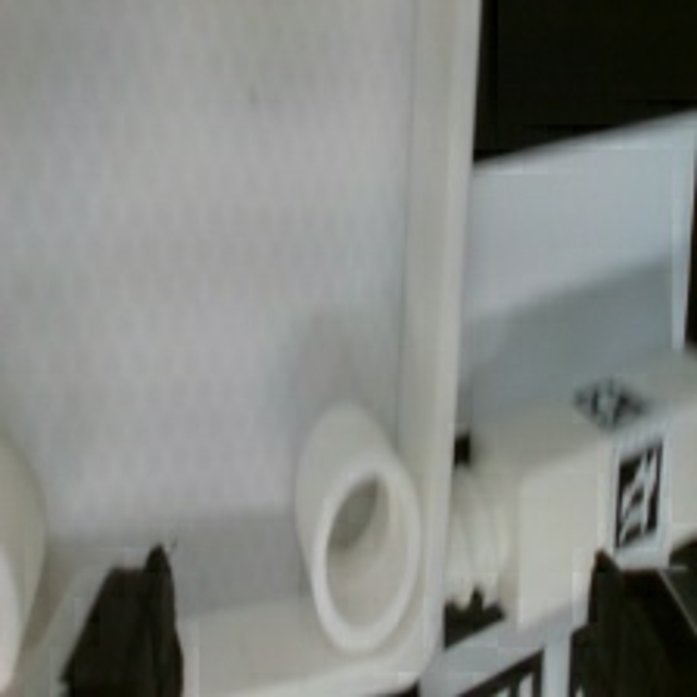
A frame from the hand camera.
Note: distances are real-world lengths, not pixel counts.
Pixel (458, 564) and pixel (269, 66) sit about 103 millimetres from each other.
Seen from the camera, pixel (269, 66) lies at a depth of 140 millimetres.
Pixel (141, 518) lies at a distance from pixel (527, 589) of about 121 millimetres.
